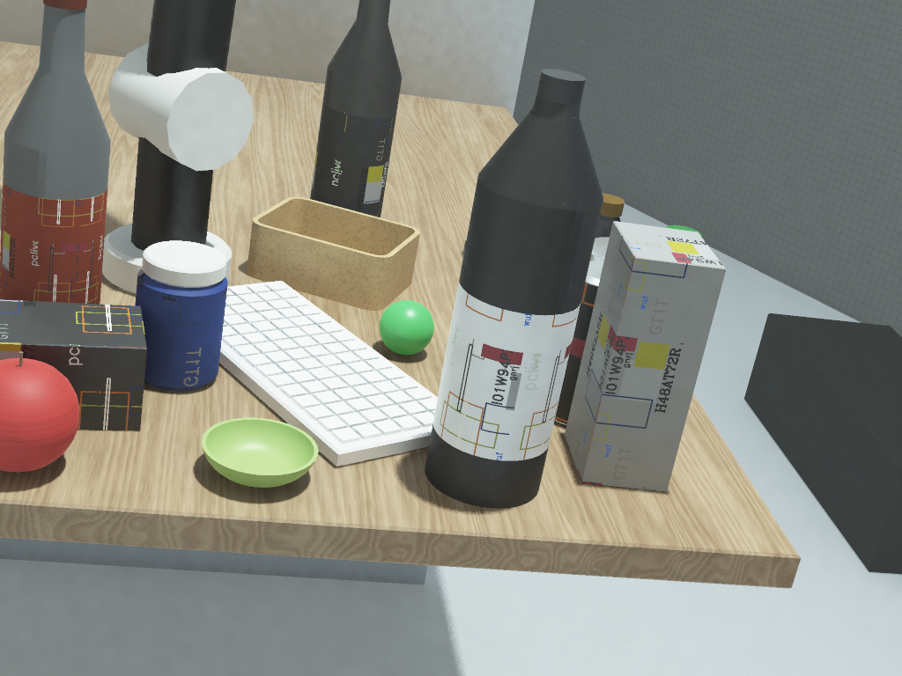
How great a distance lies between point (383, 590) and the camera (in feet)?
8.00

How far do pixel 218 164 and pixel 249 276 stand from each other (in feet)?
0.47

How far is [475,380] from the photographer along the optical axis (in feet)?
3.09

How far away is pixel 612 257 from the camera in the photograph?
1017 millimetres

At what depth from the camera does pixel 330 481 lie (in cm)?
97.3

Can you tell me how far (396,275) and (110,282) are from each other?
0.27 metres

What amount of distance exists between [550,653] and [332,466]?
1.45m

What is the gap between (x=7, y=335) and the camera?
0.95 metres

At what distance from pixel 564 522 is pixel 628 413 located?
99 mm

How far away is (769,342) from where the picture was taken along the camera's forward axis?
11.044 ft

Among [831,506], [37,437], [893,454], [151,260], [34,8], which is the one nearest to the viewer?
[37,437]

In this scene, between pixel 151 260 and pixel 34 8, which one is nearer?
pixel 151 260

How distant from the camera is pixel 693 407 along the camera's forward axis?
1.20 meters

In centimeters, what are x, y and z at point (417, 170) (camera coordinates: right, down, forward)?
(-4.2, -21.6, 172.2)

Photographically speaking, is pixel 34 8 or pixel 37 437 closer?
pixel 37 437

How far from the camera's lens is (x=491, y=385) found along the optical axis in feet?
3.07

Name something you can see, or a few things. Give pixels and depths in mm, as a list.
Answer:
- bin (330, 260): 1267 mm
- bowl (259, 451): 985 mm

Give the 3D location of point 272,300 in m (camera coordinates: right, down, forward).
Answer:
(-0.162, -0.034, 1.218)
